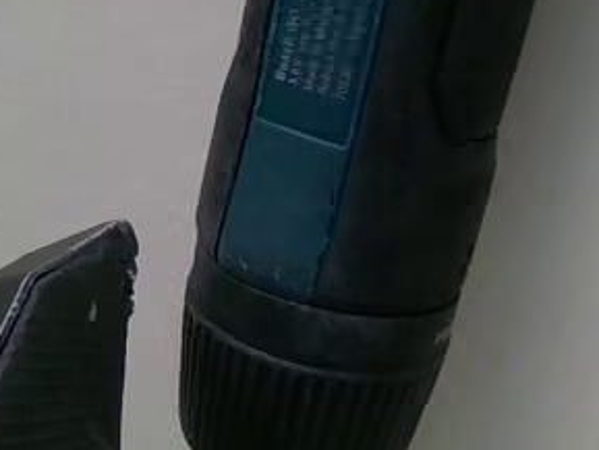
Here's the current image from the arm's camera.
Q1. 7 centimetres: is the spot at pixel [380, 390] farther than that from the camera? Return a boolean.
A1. true

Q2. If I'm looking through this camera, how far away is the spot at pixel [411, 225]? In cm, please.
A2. Maybe 10.7 centimetres.

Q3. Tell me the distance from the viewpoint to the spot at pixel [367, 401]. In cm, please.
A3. It's about 11.2 centimetres away.

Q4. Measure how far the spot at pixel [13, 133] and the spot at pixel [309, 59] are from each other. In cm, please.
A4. Estimated: 7.9 centimetres.

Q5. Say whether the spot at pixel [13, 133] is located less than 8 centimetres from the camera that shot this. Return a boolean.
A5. false

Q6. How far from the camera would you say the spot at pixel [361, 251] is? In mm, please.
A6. 105 millimetres from the camera.

